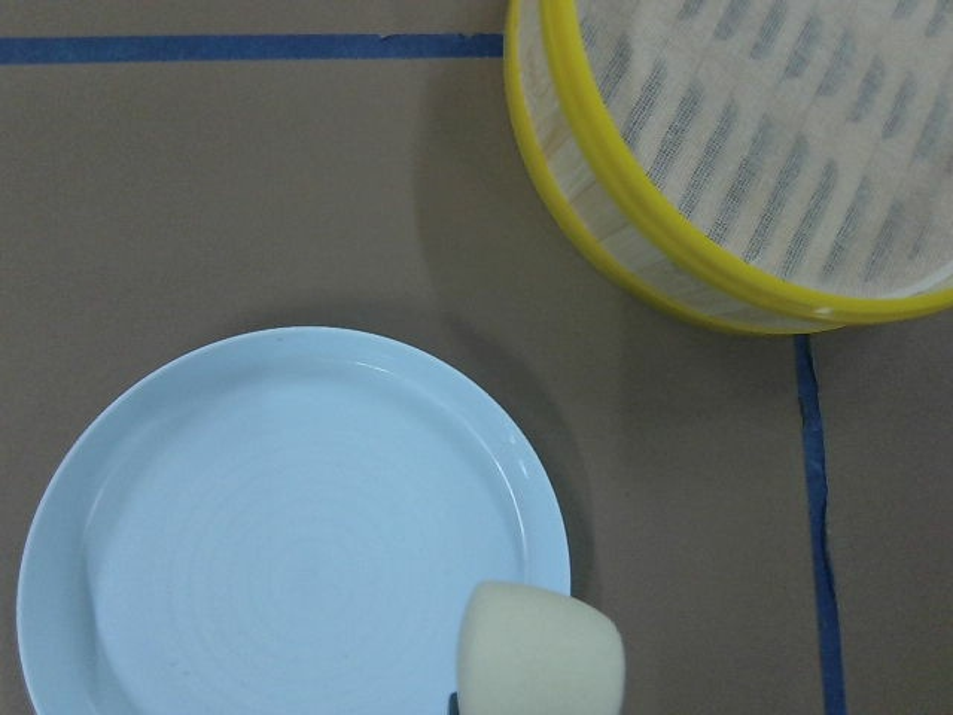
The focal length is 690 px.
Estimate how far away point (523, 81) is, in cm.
25.2
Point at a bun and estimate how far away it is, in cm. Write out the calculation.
Position in the image: (536, 656)
Edges: (459, 648), (623, 648)
Apparent size = 623 - 459 = 164 px
Physical size: about 3.7 cm
Depth = focal length * physical size / apparent size = 690 * 3.7 / 164 = 15.6 cm
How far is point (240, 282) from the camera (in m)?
0.259
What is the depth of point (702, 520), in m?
0.284
